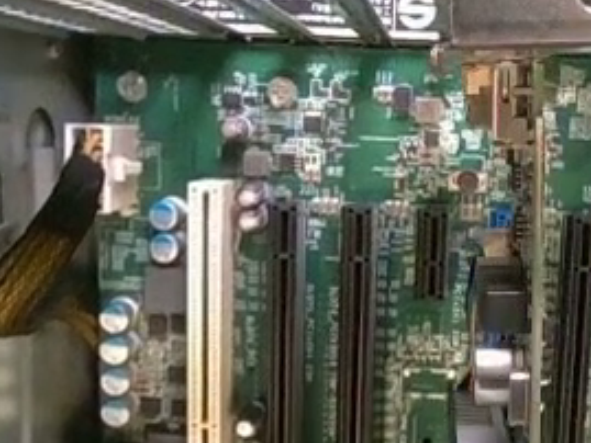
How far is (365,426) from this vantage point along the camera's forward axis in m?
0.241

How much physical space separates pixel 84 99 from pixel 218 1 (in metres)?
0.098

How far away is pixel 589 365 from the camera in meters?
0.232

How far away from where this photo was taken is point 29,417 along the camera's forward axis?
9.30 inches

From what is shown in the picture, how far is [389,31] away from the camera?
213 mm

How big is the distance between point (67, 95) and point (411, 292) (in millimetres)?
109

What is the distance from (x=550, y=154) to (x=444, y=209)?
0.033m

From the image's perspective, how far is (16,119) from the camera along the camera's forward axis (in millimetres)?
224

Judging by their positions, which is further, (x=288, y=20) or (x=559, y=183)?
(x=559, y=183)

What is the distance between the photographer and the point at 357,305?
0.237m

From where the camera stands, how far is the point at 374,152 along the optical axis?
24.1cm

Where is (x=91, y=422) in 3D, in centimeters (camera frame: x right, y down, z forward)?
(-6.0, 6.0, 26.6)

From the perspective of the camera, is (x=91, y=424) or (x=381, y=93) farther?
(x=91, y=424)

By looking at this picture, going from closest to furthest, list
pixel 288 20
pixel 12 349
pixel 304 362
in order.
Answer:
1. pixel 288 20
2. pixel 12 349
3. pixel 304 362

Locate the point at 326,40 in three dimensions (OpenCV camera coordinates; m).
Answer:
(0.009, -0.049, 0.236)

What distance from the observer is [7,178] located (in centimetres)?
22.3

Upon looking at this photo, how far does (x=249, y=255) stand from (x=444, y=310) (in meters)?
0.057

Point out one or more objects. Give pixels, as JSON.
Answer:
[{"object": "gpu", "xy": [491, 354]}]
